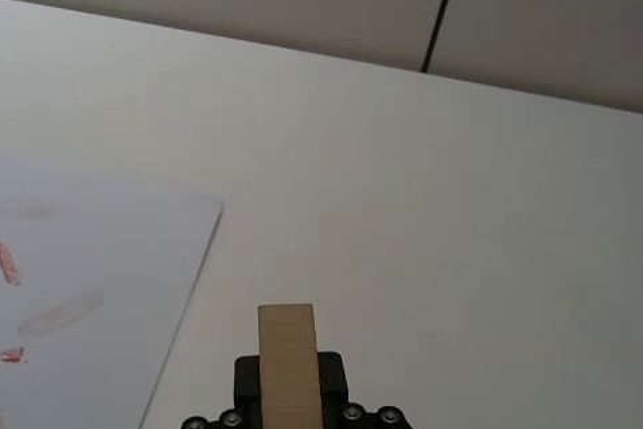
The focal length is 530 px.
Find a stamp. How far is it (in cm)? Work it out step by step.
Pixel: (288, 382)
Opposite edges: (259, 387), (319, 384)
Span in pixels = √((319 - 259)² + (387 - 384)²) = 60 px
Actual span ≈ 1.8 cm
Distance from the camera = focal length · actual span / span in pixels = 530 · 1.8 / 60 = 15.9 cm
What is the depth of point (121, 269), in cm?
27.5
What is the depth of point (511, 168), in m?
0.324
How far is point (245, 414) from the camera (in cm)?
15.5
